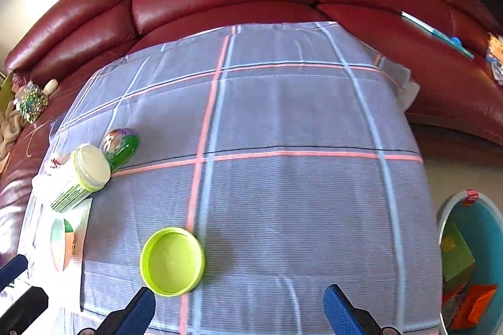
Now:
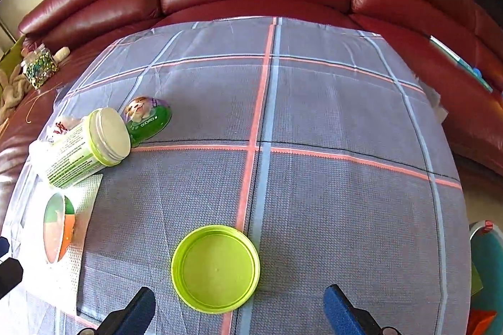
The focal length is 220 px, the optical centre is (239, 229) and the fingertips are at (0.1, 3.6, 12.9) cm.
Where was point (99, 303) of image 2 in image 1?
[96, 299]
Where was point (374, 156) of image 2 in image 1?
[312, 146]
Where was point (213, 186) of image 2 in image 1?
[170, 196]
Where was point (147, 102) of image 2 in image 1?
[118, 134]
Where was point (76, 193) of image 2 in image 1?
[73, 215]
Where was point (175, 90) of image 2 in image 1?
[142, 118]
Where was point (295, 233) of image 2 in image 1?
[233, 227]
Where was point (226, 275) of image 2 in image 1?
[180, 266]
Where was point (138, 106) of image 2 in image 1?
[112, 138]
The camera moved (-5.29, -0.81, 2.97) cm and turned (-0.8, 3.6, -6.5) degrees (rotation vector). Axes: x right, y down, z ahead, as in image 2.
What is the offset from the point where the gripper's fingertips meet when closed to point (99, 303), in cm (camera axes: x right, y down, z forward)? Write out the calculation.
Same point in image 1: (96, 299)
Lens distortion: too large to triangulate
Depth ≈ 14.6 cm
Right of the camera ≈ -11.4 cm
Down from the camera ≈ 6.1 cm
From the fingertips = (right, down, depth) − fingertips = (-11.4, 6.1, 14.6) − (0.1, 3.6, 12.9) = (-11.5, 2.5, 1.7) cm
Would the fingertips close on that exact spot? no
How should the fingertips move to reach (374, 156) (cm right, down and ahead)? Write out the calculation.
Same point in image 1: (312, 146)
Lens distortion: too large to triangulate
Depth ≈ 15.5 cm
Right of the camera ≈ 11.5 cm
Down from the camera ≈ -6.2 cm
From the fingertips = (right, down, depth) − fingertips = (11.5, -6.2, 15.5) − (0.1, 3.6, 12.9) = (11.4, -9.8, 2.6) cm
Would the fingertips close on that exact spot? no
